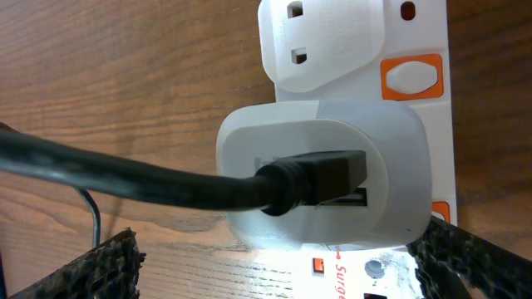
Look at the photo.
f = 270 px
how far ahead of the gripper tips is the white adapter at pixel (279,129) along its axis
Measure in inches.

about 0.2in

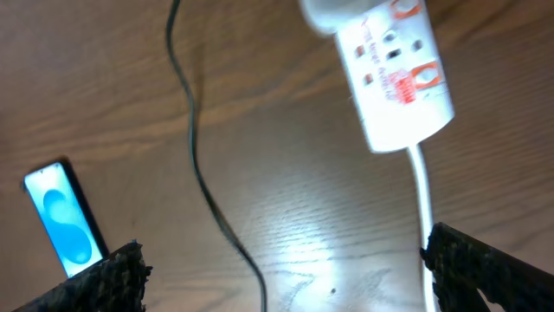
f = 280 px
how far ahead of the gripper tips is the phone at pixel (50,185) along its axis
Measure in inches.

about 8.7in

